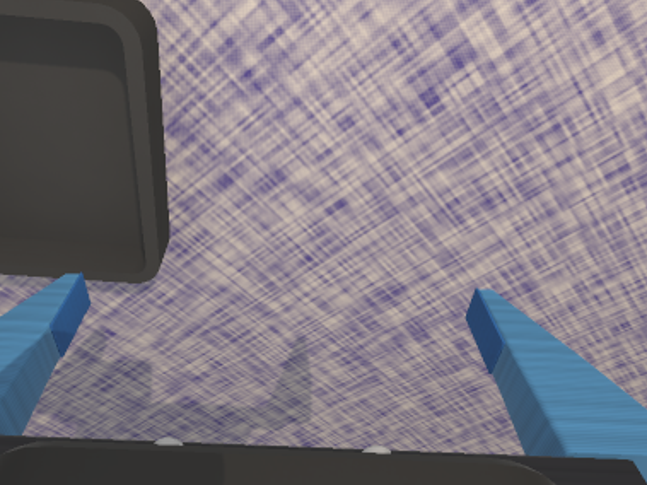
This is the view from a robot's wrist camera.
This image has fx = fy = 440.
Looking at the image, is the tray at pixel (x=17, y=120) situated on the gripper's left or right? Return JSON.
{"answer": "left"}
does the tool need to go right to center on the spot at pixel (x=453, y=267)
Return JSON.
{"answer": true}
